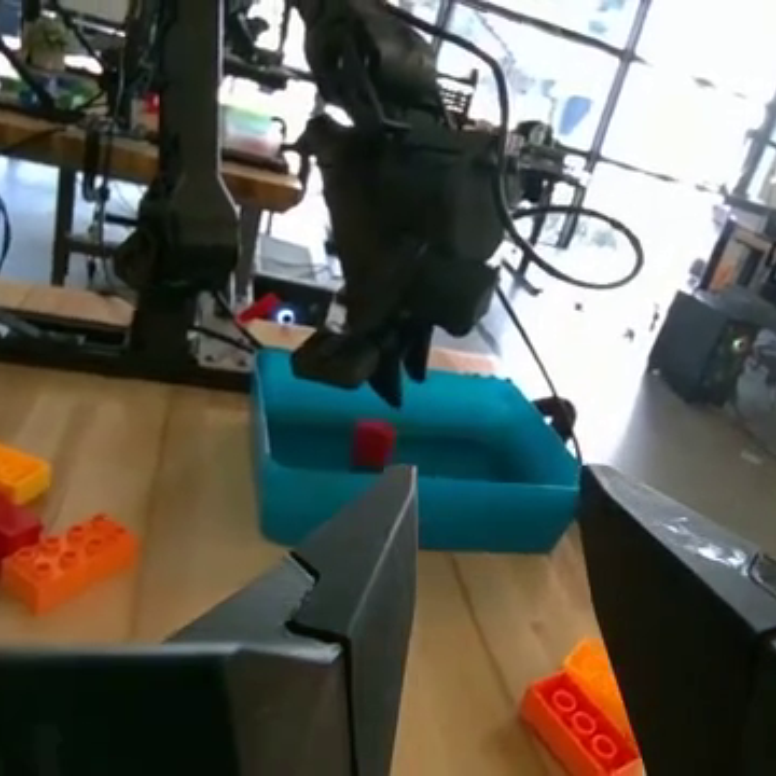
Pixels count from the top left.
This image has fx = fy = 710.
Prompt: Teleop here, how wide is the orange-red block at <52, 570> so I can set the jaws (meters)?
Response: 0.034 m

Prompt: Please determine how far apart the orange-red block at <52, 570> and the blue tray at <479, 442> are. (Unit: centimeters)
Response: Somewhere around 39.7 cm.

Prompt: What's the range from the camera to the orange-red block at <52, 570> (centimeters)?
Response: 37.9 cm.

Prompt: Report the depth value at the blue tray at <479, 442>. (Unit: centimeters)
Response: Maybe 68.8 cm.

